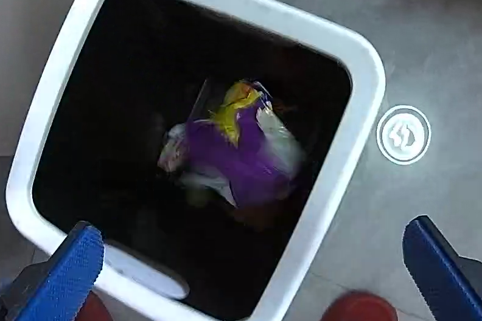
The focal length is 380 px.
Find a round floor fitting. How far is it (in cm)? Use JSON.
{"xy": [403, 134], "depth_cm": 47.5}
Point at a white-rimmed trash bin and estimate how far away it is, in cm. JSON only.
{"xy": [47, 113], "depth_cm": 22.7}
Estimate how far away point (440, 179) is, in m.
0.463
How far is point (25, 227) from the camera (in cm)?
22.3
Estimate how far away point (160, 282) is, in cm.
23.0
